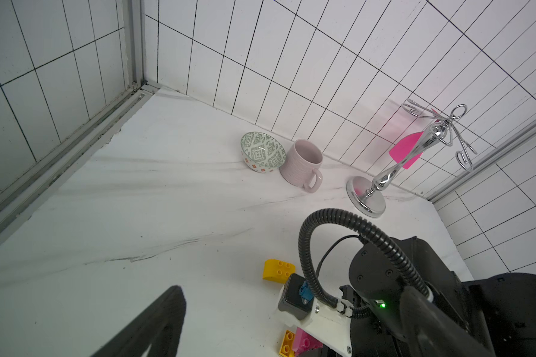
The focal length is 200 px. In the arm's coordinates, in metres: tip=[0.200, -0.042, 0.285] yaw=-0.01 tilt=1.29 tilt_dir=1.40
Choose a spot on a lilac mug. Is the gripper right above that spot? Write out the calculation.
Lilac mug: at (303, 162)
Going straight down, the gripper lands: below the picture
Error right in the picture ~ 0.126 m
Error up in the picture ~ 0.352 m
Picture right, in the arm's axes = (cos(yaw), sin(yaw)) = (cos(-0.01), sin(-0.01)) = (1.000, -0.010)
Picture up, in the arm's axes = (-sin(yaw), cos(yaw)) = (0.010, 1.000)
Move = error right * picture right + error up * picture up = 0.126 * (1.000, -0.010) + 0.352 * (0.010, 1.000) = (0.130, 0.351) m
New position = tip + move = (0.200, -0.042) + (0.130, 0.351) = (0.330, 0.309) m
Distance to move = sqrt(0.130**2 + 0.351**2) = 0.374 m
Lined up (within 0.02 m)? 0.374 >= 0.02, so no
